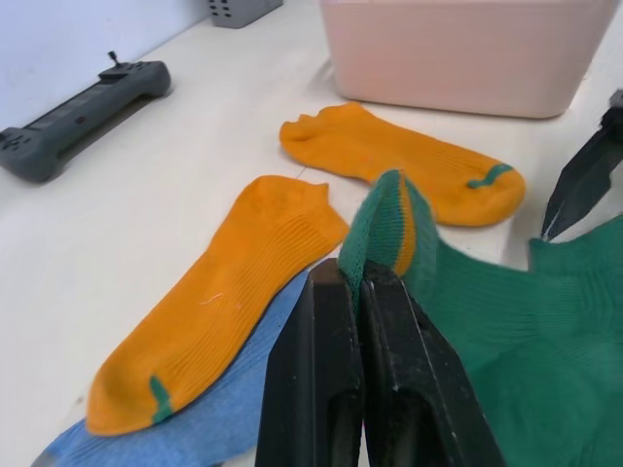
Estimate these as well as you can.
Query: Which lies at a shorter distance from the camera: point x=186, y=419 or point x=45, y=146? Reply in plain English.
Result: Depth-wise, of point x=186, y=419 and point x=45, y=146, the nearer is point x=186, y=419.
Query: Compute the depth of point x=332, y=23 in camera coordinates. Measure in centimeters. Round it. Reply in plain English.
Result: The camera is separated from point x=332, y=23 by 34cm.
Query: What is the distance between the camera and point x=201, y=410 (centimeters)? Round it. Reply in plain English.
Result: Point x=201, y=410 lies at roughly 19cm from the camera.
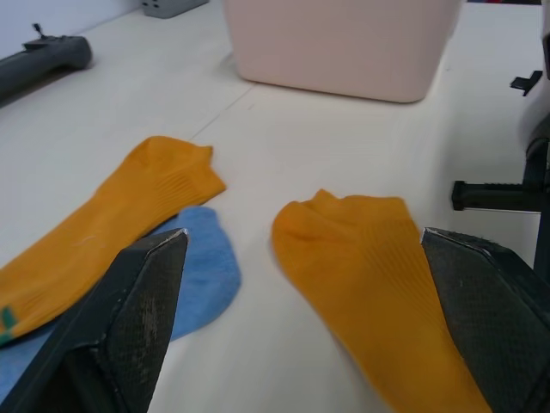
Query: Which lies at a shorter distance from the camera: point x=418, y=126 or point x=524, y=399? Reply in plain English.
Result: Depth-wise, of point x=418, y=126 and point x=524, y=399, the nearer is point x=524, y=399.
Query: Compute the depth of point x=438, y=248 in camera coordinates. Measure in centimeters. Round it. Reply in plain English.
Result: The camera is separated from point x=438, y=248 by 9cm.
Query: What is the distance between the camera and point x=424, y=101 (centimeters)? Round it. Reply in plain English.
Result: Point x=424, y=101 lies at roughly 34cm from the camera.
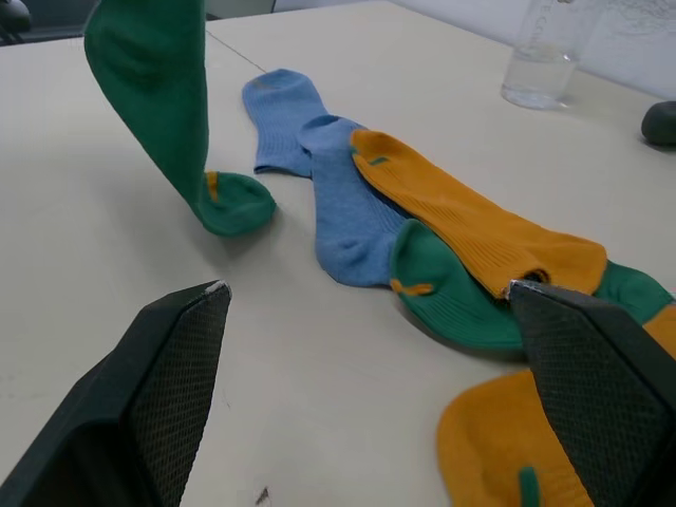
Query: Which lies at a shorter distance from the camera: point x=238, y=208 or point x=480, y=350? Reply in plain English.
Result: Depth-wise, of point x=238, y=208 and point x=480, y=350, the nearer is point x=480, y=350.
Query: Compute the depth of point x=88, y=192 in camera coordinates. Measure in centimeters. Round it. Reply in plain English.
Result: The camera is separated from point x=88, y=192 by 30cm.
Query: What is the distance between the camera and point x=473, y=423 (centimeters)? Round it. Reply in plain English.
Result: Point x=473, y=423 lies at roughly 18cm from the camera.
